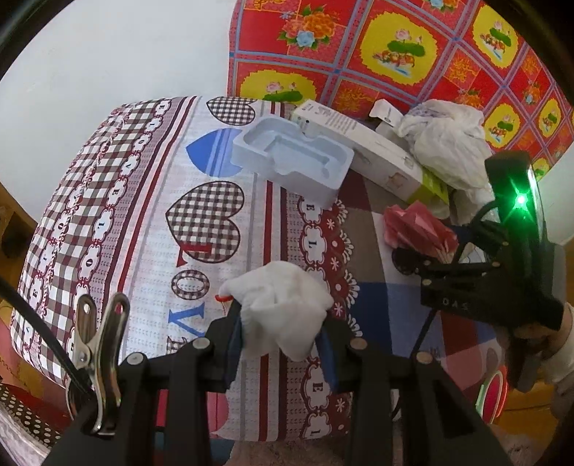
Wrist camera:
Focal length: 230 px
I'd like to know which is nearer the camera: the surface at column 270, row 323 or the surface at column 403, row 224. Answer: the surface at column 270, row 323
The surface at column 358, row 74 closer than the surface at column 264, row 307? Return a boolean. Answer: false
Find the depth of the surface at column 115, row 140. Answer: approx. 0.210 m
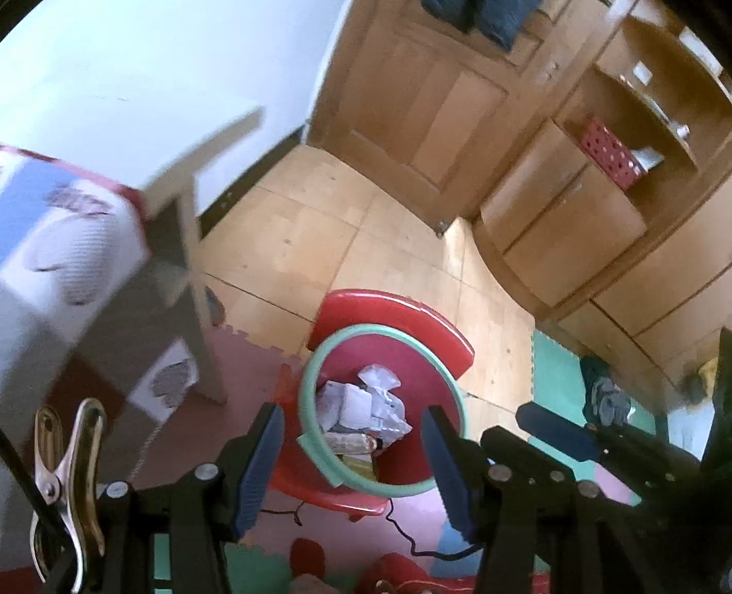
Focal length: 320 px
I'd like to know which is nearer the camera: the surface at column 105, row 383 or the surface at column 519, row 234. Answer: the surface at column 105, row 383
Find the depth of the surface at column 387, row 250. Answer: approx. 1.295 m
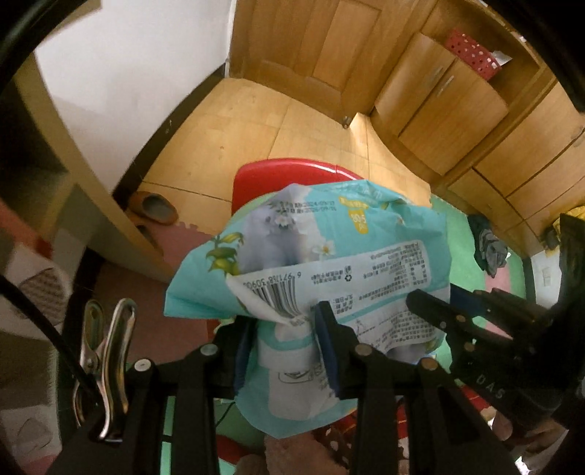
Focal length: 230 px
I'd like to know which is nearer the camera: the surface at column 342, row 122 or the surface at column 277, row 314. Answer: the surface at column 277, row 314
Find the depth of the surface at column 301, row 69. Answer: approx. 0.952 m
